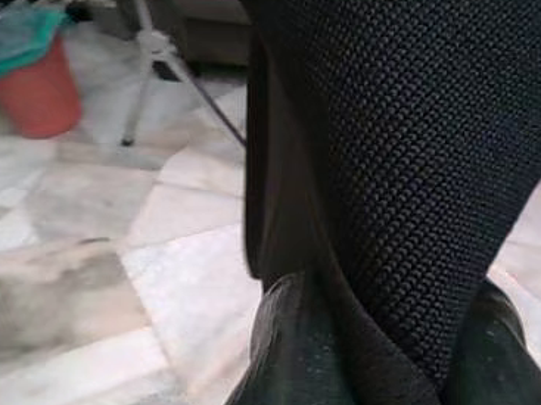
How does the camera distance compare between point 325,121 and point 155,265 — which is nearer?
point 325,121

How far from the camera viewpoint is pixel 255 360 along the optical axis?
0.068 metres

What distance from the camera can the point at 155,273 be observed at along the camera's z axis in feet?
3.981

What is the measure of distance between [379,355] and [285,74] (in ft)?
0.119

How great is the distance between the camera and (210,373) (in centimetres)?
101.1

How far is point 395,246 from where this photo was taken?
0.060 meters

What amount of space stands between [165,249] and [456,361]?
122.2 centimetres

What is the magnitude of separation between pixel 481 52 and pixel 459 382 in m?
0.035

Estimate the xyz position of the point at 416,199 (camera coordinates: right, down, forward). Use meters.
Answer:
(0.015, 0.000, 0.060)

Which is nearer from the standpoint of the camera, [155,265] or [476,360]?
[476,360]

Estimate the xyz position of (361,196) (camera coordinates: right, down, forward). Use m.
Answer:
(0.010, -0.001, 0.062)

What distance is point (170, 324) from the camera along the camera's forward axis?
1.106m

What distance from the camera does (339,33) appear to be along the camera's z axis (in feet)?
0.216

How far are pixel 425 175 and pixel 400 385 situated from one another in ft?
0.072

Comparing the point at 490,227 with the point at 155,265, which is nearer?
the point at 490,227

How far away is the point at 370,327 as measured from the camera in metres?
0.061

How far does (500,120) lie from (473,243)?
1.4 cm

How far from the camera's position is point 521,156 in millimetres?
63

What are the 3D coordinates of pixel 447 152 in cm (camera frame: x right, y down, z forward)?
(1.9, -0.5, 6.1)

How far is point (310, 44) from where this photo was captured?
69 millimetres
